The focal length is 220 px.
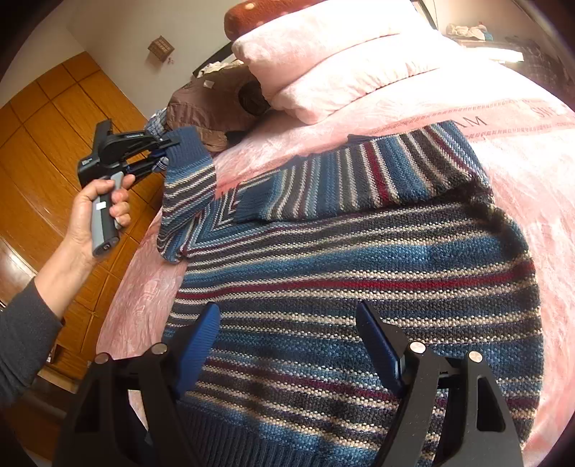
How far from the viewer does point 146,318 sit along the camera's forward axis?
42.2 centimetres

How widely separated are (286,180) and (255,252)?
5.82 inches

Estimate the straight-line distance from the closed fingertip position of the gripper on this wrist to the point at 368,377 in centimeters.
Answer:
10.5

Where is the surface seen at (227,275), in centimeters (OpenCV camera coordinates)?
(-9.3, 4.7, 33.2)

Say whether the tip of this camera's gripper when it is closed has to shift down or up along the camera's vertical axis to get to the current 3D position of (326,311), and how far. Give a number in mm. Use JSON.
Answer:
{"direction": "down", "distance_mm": 31}

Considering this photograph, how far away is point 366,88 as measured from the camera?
48.6 cm

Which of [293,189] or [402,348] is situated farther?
[293,189]

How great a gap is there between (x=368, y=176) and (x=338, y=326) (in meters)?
0.21

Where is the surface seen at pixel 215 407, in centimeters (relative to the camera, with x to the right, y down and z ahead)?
(-8.7, 19.6, 20.5)

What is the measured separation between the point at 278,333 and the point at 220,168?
680mm

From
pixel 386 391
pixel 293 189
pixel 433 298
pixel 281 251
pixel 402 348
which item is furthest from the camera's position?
pixel 293 189

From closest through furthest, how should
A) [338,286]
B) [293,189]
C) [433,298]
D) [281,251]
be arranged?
[433,298]
[338,286]
[281,251]
[293,189]

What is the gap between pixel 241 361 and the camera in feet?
0.76

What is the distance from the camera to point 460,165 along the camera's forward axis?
18.8cm

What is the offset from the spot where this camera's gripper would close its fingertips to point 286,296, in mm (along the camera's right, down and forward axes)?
(-2, 22, 120)

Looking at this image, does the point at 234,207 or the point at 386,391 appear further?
the point at 234,207

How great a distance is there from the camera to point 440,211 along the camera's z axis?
204 millimetres

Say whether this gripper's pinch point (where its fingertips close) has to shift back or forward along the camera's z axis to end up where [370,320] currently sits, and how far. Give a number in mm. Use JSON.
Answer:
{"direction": "back", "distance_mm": 36}

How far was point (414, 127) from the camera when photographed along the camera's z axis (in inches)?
12.82

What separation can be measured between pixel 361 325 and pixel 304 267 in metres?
0.17

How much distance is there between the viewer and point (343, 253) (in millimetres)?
247

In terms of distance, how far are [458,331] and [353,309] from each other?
0.344 ft

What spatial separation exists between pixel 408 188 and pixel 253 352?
0.27 metres

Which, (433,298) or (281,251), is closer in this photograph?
(433,298)

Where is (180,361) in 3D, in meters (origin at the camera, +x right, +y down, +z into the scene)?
(-0.041, 0.045, 0.069)

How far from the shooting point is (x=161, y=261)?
1.784 ft

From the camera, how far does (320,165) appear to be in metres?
0.36
